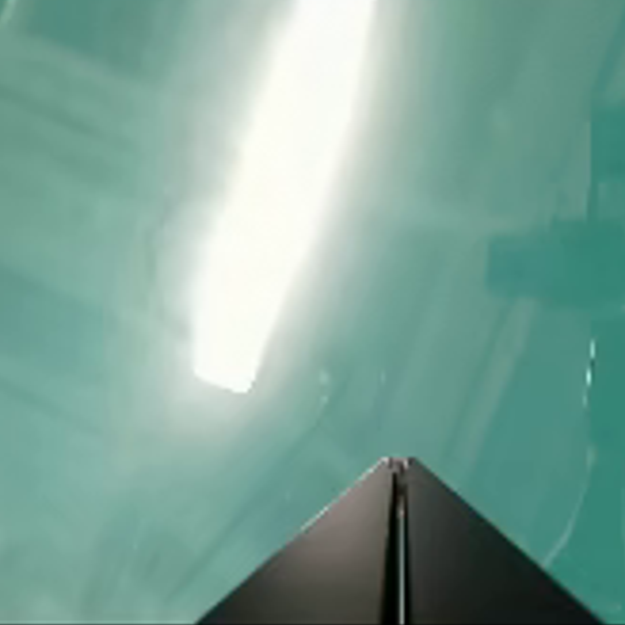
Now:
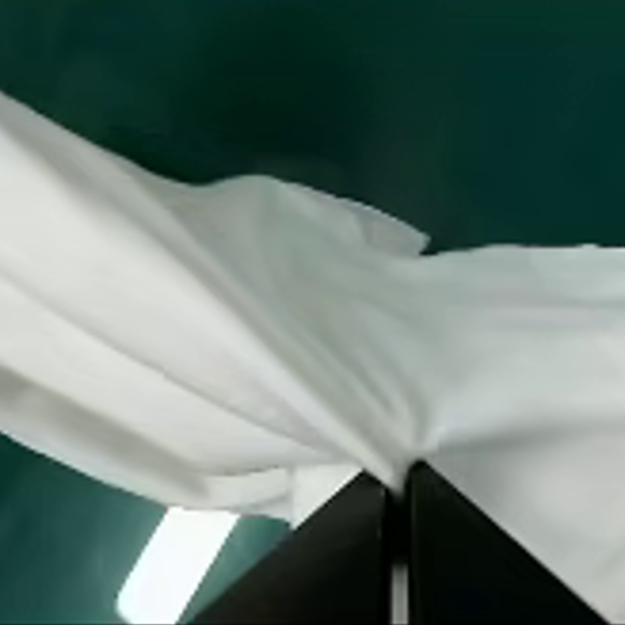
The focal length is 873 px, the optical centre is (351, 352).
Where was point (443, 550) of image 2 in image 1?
on the gripper
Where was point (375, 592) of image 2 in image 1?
on the gripper
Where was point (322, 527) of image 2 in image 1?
on the gripper
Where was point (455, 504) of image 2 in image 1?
on the gripper
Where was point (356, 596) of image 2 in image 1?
on the gripper
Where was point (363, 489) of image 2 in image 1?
on the gripper
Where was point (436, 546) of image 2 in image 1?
on the gripper
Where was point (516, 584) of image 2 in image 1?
on the gripper
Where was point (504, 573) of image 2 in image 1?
on the gripper
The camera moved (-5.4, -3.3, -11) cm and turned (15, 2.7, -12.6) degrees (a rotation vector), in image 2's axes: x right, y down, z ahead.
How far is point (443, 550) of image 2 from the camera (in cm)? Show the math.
Match in image 1: it moves with the camera, so can't triangulate
Estimated depth: about 12.4 cm
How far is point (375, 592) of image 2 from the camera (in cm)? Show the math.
Match in image 1: it moves with the camera, so can't triangulate
Estimated depth: about 12.3 cm
